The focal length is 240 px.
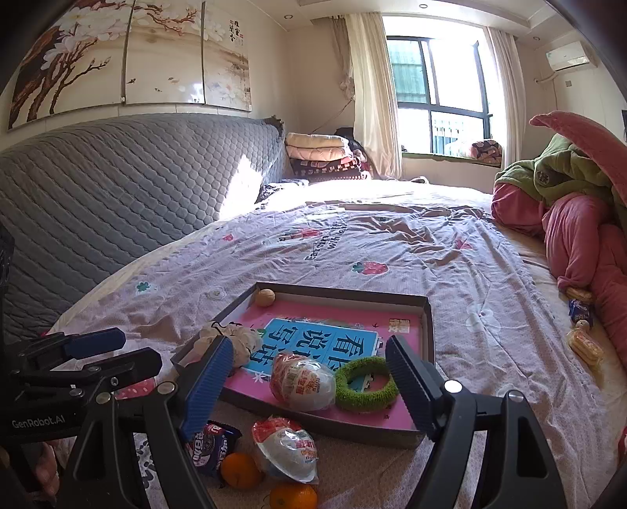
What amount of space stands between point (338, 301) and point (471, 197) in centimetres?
115.0

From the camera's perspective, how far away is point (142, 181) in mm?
680

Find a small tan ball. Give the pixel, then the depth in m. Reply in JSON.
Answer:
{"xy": [265, 298], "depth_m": 0.407}

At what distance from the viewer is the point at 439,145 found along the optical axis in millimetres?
2717

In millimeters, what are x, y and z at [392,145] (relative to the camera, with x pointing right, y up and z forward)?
(878, 1394, 2226)

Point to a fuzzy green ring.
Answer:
[366, 386]

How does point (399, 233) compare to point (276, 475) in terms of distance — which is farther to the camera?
point (399, 233)

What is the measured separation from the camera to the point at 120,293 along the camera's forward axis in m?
0.45

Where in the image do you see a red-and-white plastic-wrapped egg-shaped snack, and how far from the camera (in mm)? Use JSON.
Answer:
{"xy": [304, 378], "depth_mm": 205}

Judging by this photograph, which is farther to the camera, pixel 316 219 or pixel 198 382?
pixel 316 219

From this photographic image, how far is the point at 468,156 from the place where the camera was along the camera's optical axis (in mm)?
2146

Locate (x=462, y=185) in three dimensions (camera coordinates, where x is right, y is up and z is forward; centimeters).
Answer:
(177.9, 103.9, 228.3)

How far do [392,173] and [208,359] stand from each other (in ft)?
8.81

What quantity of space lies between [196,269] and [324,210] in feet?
1.80

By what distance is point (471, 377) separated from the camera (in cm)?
22.3

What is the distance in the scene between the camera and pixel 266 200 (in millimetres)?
1045

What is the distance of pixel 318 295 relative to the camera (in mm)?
404

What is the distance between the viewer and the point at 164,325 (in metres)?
0.37

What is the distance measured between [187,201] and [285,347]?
0.87 m

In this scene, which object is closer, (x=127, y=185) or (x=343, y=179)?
(x=127, y=185)
